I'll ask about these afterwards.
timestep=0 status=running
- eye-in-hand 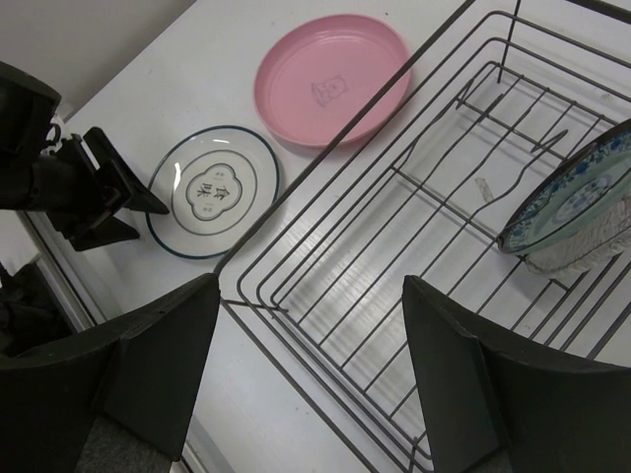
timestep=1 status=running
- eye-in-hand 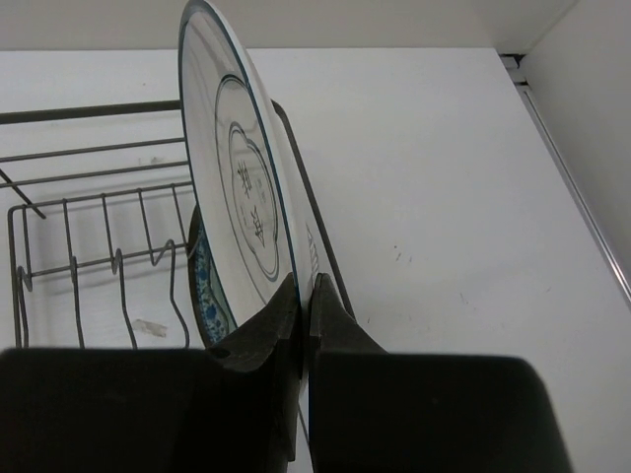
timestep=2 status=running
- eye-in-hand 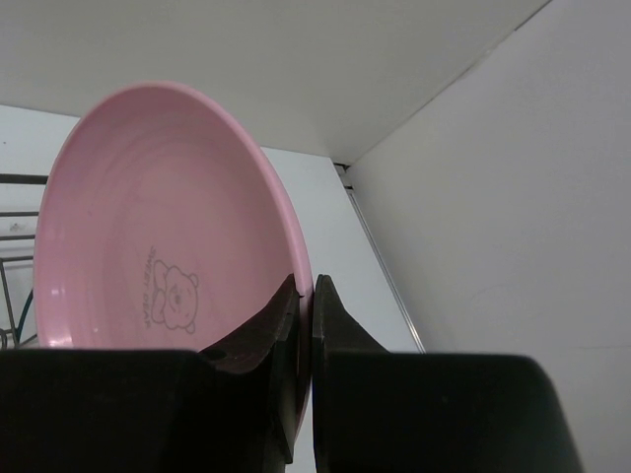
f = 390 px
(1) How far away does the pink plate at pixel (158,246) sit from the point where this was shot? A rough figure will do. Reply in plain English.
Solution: Seen from the camera, the pink plate at pixel (158,246) lies at a depth of 191 mm.
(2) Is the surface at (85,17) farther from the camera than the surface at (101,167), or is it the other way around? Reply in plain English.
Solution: Depth comparison of the surface at (85,17) and the surface at (101,167): the farther is the surface at (85,17).
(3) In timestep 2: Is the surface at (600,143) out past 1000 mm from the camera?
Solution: no
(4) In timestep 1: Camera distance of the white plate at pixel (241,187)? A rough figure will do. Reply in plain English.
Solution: The white plate at pixel (241,187) lies at roughly 195 mm from the camera.
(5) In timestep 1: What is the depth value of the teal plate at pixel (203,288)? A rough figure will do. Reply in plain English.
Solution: The teal plate at pixel (203,288) lies at roughly 344 mm from the camera.
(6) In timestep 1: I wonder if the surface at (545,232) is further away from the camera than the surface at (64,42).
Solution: yes
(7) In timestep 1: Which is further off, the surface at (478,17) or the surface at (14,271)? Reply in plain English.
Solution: Of the pair the surface at (478,17) and the surface at (14,271), the one farther out is the surface at (478,17).
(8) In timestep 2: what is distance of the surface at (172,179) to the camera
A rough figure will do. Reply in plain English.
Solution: The surface at (172,179) is at a depth of 181 mm.
